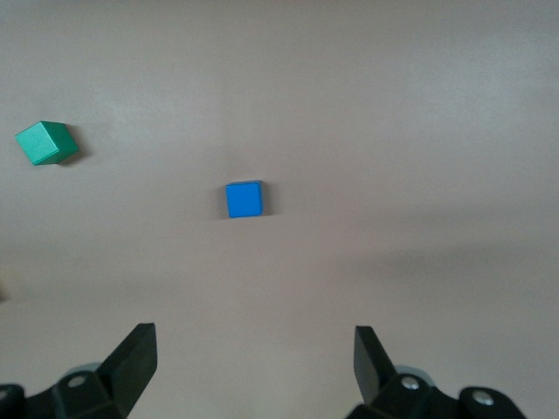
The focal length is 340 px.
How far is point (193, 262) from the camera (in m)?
0.573
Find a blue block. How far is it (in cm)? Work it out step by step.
Location: (244, 199)
Endpoints: (226, 201), (262, 197)
Size in pixels = √((262 − 226)² + (201 − 197)²) = 36 px
True size ≈ 5.4 cm
Depth = focal length × true size / size in pixels = 340 × 5.4 / 36 = 51.0 cm
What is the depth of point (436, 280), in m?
0.572
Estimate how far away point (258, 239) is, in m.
0.564
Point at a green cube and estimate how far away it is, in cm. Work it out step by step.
Location: (46, 143)
Endpoints: (26, 155), (68, 130)
Size in pixels = √((68 − 26)² + (155 − 130)²) = 49 px
True size ≈ 6.9 cm
Depth = focal length × true size / size in pixels = 340 × 6.9 / 49 = 47.9 cm
